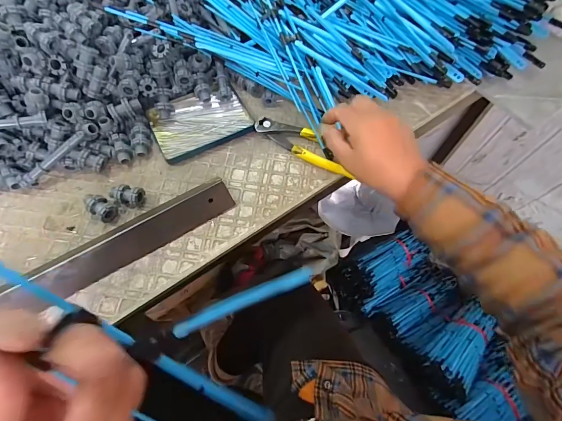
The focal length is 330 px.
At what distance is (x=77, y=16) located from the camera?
0.40 meters

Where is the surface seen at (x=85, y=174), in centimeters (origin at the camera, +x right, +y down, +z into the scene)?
(-25.0, -4.6, 42.0)

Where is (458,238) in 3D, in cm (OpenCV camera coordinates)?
(16.4, 2.5, 30.3)

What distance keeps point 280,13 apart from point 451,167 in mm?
600

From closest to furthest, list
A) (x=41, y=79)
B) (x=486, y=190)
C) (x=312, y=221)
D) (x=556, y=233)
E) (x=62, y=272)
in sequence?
(x=62, y=272), (x=41, y=79), (x=556, y=233), (x=486, y=190), (x=312, y=221)

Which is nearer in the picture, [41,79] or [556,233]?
[41,79]

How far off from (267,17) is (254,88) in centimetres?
9.5

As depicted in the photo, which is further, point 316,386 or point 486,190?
point 486,190

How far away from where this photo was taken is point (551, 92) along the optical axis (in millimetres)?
492

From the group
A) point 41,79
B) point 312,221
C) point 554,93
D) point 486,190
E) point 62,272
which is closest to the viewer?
point 62,272

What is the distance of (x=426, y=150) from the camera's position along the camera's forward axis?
86.8cm

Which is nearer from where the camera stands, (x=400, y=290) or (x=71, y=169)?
(x=71, y=169)

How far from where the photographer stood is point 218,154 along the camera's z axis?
1.428 feet

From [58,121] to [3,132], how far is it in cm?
6.0

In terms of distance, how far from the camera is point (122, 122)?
436mm

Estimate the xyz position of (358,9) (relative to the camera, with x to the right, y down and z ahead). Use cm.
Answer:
(11.4, -29.8, 48.6)

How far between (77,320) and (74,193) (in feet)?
1.01

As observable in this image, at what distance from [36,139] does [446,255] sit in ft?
1.61

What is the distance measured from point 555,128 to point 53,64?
81.8 cm

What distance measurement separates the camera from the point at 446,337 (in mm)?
877

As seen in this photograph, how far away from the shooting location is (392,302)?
1.02 m

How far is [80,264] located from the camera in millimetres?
350

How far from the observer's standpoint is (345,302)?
3.450ft
